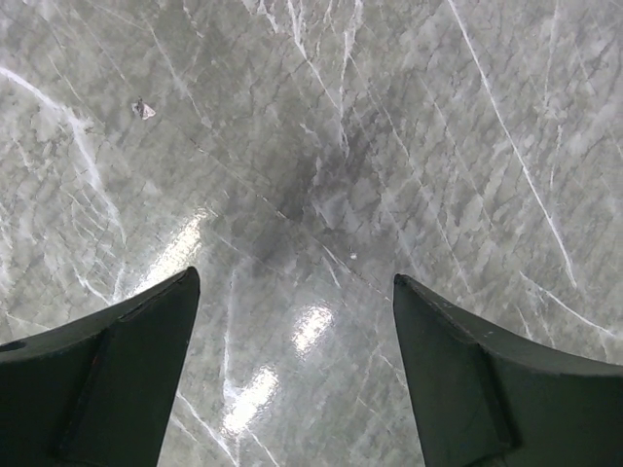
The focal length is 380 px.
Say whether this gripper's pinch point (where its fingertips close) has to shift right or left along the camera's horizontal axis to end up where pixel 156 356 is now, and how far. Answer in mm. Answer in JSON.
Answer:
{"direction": "left", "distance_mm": 39}

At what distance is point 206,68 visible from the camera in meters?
0.235

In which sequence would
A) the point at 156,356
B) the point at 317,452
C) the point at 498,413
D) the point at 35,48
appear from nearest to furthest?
the point at 498,413 → the point at 156,356 → the point at 35,48 → the point at 317,452

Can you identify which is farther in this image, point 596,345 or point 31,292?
point 596,345

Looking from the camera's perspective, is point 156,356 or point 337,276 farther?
point 337,276

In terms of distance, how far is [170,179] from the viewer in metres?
0.237

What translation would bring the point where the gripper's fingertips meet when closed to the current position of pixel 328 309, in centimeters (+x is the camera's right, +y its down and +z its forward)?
(1.8, 3.2, 10.8)

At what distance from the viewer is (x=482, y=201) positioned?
0.268 metres

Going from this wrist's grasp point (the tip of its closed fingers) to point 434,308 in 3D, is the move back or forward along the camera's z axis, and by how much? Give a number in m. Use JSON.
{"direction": "back", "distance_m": 0.044}

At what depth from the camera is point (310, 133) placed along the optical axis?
247 mm

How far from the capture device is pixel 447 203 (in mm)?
265

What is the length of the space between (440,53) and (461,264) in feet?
0.479

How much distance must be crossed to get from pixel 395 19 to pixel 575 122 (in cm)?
15.2

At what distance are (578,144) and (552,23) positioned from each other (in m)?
0.087

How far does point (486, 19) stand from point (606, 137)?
12.6 cm

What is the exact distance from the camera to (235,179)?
0.242m

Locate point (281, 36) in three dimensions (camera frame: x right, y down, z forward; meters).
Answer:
(-0.018, -0.127, 0.240)

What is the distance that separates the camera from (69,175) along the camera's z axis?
228 millimetres

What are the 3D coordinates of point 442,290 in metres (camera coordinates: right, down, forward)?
(0.094, 0.039, 0.269)

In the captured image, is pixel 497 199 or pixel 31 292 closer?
pixel 31 292

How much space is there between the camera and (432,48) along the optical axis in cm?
25.5

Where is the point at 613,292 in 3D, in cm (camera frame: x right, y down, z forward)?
(23.4, 4.3, 29.0)

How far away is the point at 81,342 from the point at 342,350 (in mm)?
205

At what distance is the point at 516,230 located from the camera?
27.4 centimetres

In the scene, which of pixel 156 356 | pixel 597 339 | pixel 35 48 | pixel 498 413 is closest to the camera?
pixel 498 413

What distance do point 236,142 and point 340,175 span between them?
0.070 m

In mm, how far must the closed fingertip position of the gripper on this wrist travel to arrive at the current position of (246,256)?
104
